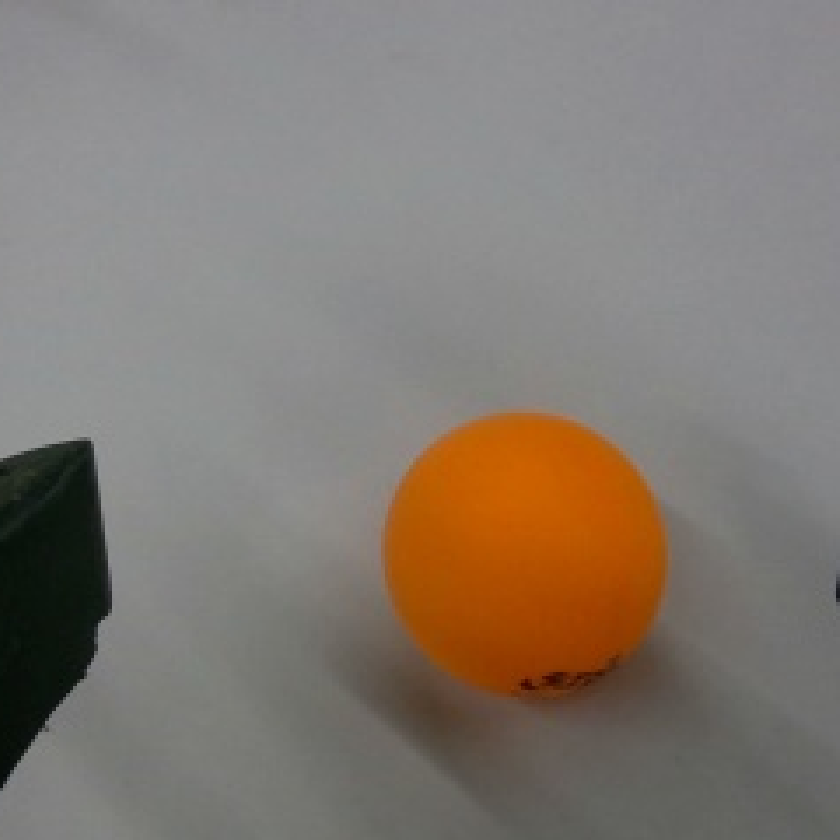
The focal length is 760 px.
### What's the range from the camera to the orange ball? Use inches. Digits only.
3.6

### I'm curious how wide the orange ball is. Use inches. Digits only.
1.5

